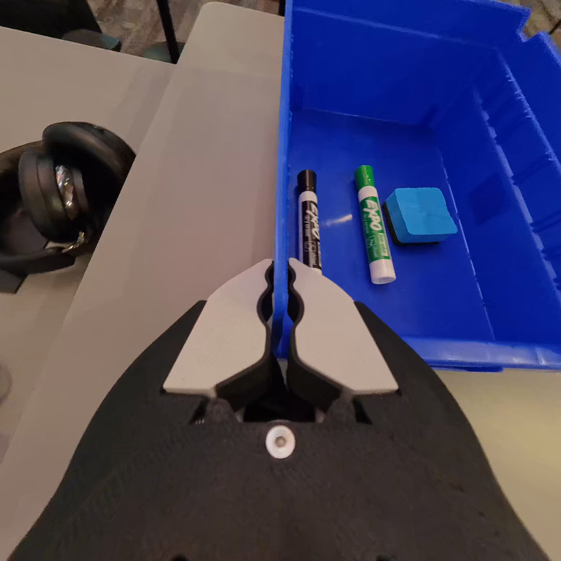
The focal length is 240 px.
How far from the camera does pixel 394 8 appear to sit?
0.203 m

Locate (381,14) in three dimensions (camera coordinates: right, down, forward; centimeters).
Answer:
(8.8, -23.4, 20.7)

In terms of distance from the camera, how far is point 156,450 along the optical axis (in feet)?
0.156

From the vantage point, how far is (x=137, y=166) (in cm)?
21.7

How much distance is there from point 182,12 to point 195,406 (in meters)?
2.460

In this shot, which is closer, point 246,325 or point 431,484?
point 431,484

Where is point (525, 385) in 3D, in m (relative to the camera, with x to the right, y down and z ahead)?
(0.198, 0.085, 0.190)

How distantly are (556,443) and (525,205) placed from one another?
0.183 metres

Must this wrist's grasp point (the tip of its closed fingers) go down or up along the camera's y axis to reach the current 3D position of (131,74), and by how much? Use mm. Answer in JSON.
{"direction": "up", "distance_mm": 314}

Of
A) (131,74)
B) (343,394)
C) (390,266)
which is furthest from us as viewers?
(131,74)

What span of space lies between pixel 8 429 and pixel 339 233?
1.114ft

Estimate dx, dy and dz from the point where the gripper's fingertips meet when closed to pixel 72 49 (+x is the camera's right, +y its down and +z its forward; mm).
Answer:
(-330, -355, 229)

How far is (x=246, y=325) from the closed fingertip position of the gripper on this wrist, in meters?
0.067

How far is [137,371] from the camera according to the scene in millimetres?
67

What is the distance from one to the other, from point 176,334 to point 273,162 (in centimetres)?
21.4

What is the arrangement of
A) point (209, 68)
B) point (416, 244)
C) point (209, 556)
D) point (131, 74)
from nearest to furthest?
point (209, 556) < point (416, 244) < point (209, 68) < point (131, 74)

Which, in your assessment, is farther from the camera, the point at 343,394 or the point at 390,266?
the point at 390,266

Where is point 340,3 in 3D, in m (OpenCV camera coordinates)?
(0.051, -0.237, 0.201)

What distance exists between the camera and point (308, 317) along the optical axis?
0.281ft

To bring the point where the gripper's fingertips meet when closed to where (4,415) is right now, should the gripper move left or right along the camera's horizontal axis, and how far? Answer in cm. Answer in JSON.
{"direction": "left", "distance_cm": 24.3}

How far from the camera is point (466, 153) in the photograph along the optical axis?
243 millimetres

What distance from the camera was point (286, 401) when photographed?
16.2cm

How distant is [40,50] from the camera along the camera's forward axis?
36.3 centimetres

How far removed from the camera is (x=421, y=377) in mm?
66

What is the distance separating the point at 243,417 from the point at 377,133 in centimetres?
32.1

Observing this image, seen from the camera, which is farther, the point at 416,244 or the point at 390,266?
the point at 416,244

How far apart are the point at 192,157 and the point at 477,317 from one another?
0.988 feet
